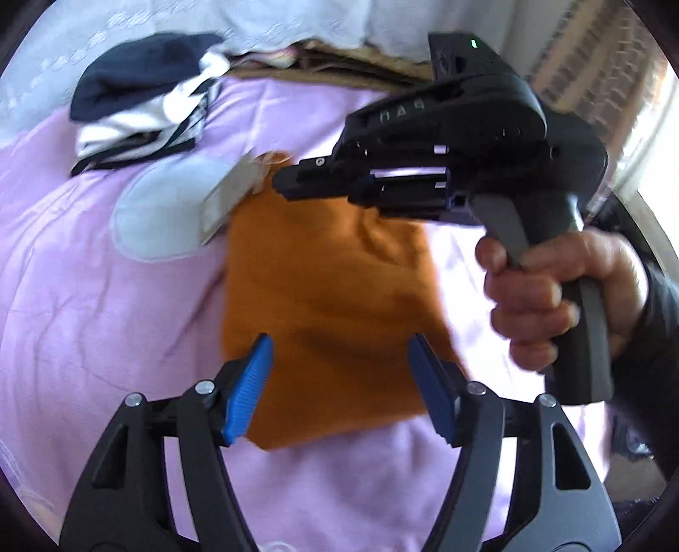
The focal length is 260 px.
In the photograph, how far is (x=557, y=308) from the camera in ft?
0.279

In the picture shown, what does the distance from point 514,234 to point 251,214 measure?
171mm

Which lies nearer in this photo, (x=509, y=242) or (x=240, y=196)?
(x=509, y=242)

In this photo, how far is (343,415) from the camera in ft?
0.428

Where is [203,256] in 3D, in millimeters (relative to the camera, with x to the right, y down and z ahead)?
(-112, -15, 195)

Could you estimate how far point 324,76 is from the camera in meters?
0.449

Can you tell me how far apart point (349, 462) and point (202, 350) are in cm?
12.0

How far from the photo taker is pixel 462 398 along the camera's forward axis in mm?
70

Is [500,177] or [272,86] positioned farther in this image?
[272,86]

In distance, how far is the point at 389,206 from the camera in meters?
0.163

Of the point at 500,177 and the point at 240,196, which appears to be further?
the point at 240,196

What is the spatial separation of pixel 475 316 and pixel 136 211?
353 mm

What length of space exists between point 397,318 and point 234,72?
1.867 feet

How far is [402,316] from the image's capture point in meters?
0.165

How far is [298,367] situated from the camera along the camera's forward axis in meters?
0.142

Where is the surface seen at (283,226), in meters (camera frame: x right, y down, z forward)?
(-0.040, -0.034, 0.181)

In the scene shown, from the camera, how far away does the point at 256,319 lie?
6.02 inches
